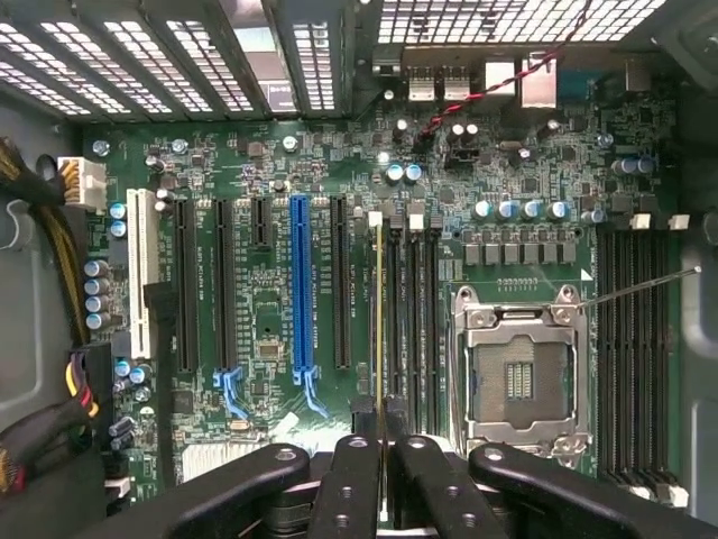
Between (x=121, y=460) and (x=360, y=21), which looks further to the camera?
(x=121, y=460)

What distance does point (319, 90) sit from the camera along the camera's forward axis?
20.1 cm

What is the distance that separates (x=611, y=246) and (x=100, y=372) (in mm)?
279

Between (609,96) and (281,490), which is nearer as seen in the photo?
(281,490)

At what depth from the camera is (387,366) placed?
0.24 meters

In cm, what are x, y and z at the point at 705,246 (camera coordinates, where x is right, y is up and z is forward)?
(18.4, 1.5, 23.2)

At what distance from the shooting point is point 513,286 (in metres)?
0.24

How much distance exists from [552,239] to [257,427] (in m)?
0.19

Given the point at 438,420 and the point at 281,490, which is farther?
the point at 438,420

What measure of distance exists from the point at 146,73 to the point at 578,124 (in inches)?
8.47

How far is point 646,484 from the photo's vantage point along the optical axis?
9.16 inches

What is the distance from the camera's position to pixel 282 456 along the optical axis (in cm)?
9.8

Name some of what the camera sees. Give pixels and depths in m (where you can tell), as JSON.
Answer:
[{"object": "ram", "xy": [378, 325]}, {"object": "processor socket", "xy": [518, 381], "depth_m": 0.240}]

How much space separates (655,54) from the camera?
21.3cm

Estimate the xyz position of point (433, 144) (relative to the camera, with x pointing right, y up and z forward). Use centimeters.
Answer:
(4.0, 6.9, 23.4)

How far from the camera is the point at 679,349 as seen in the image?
244mm

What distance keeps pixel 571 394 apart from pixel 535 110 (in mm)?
151

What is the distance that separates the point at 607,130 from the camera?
9.49 inches
